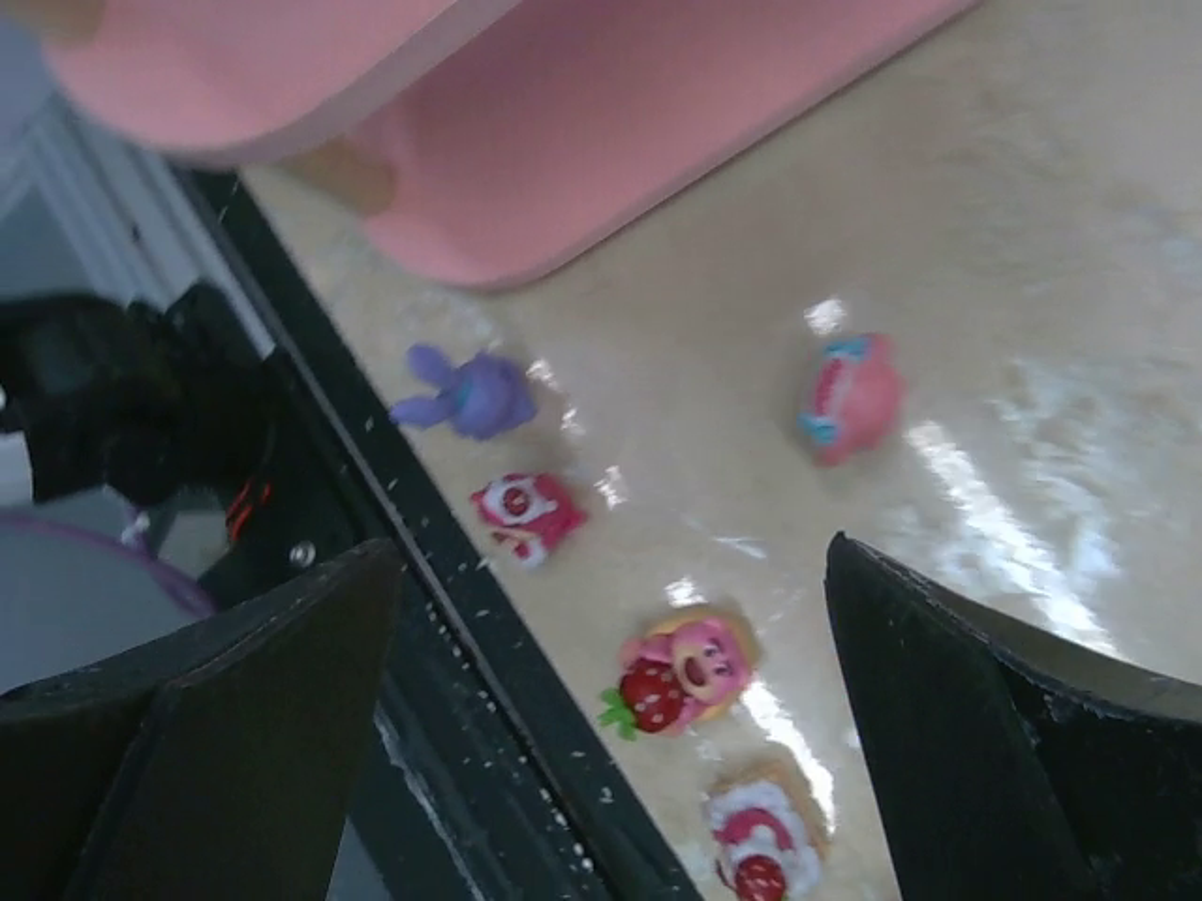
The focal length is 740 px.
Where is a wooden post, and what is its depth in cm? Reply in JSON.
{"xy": [357, 179], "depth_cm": 36.7}
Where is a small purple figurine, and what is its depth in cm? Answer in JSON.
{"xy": [481, 398], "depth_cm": 34.8}
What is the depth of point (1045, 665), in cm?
8.1
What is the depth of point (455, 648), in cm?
40.3
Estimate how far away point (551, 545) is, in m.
0.371
